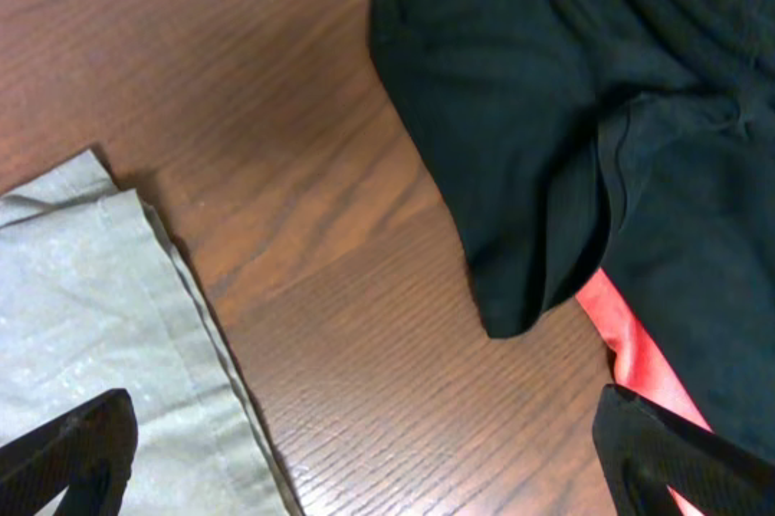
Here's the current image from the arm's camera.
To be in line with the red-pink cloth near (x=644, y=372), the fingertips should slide 152 millimetres right.
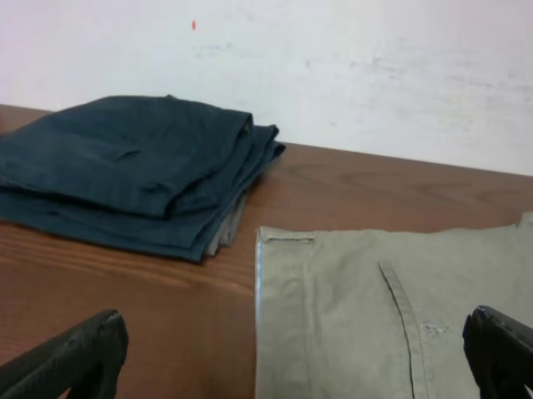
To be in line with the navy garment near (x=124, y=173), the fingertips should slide 171 millimetres left.
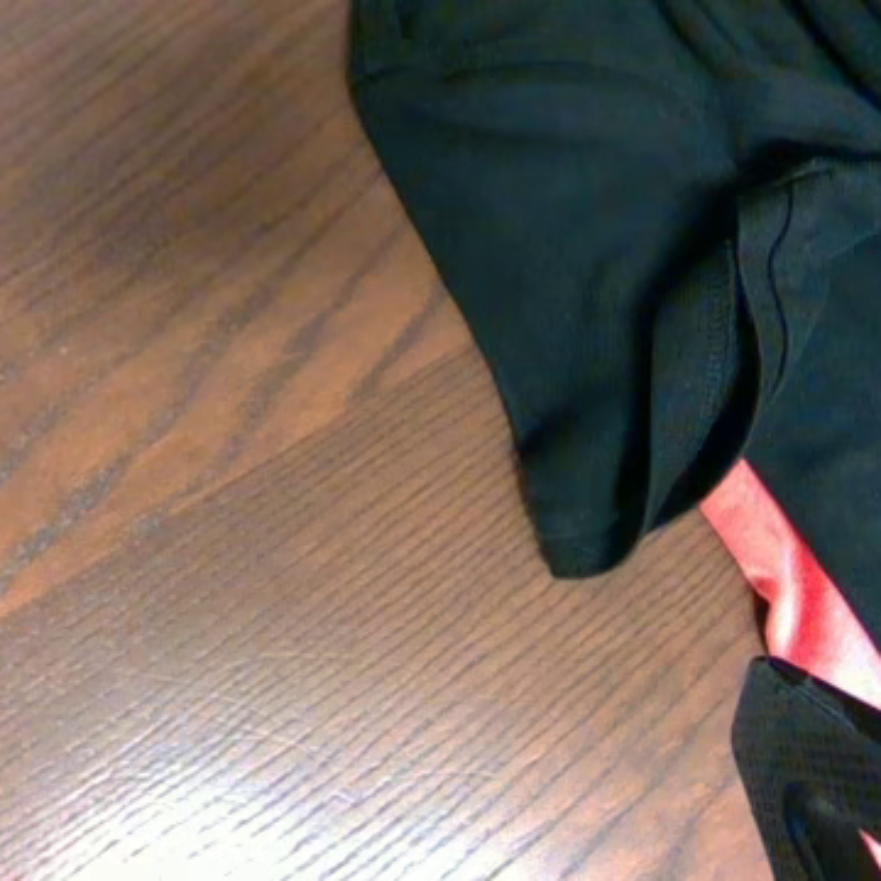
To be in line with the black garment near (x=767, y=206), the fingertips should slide 127 millimetres right.
